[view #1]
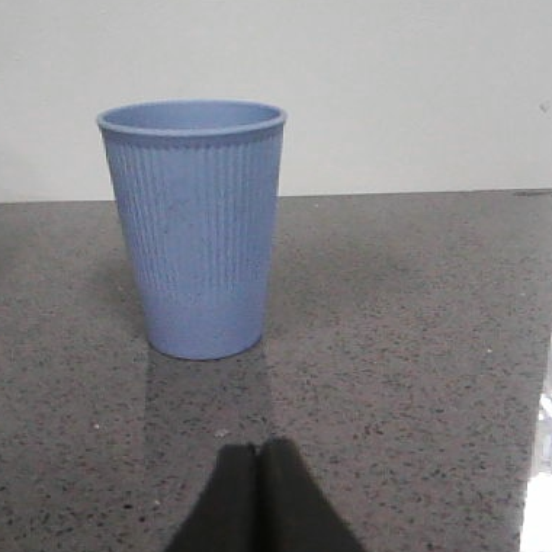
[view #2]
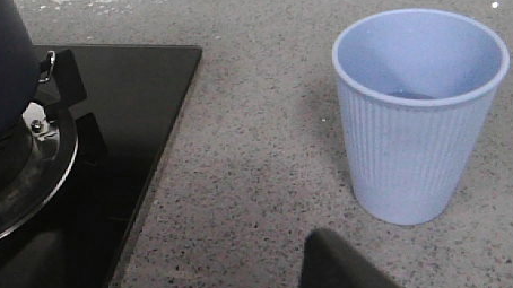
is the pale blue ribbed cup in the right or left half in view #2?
right
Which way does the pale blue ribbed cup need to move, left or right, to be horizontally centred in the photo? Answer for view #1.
right
